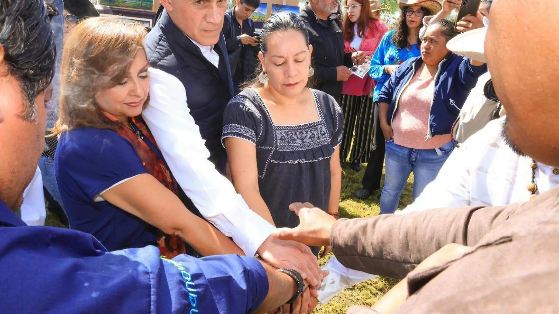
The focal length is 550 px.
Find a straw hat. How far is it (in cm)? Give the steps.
Pixel: (469, 44)
Edges: (447, 47), (485, 42)
Size in pixels = sqrt((485 - 447)^2 + (47 - 42)^2) = 38 px
Real size: about 12.3 cm
Depth = focal length * real size / size in pixels = 550 * 12.3 / 38 = 178.0 cm
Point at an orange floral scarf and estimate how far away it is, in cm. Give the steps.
Pixel: (153, 169)
Edges: (131, 118), (180, 253)
Size in pixels = sqrt((180 - 131)^2 + (253 - 118)^2) = 144 px
Real size: about 41.0 cm
Depth = focal length * real size / size in pixels = 550 * 41.0 / 144 = 156.6 cm
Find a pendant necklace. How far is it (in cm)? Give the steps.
Pixel: (533, 184)
Edges: (532, 199), (534, 160)
Size in pixels = sqrt((534 - 532)^2 + (199 - 160)^2) = 39 px
Real size: about 9.7 cm
Depth = focal length * real size / size in pixels = 550 * 9.7 / 39 = 136.8 cm
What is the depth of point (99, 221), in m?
1.522
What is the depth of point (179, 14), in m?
1.912
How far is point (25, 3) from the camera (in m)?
1.000
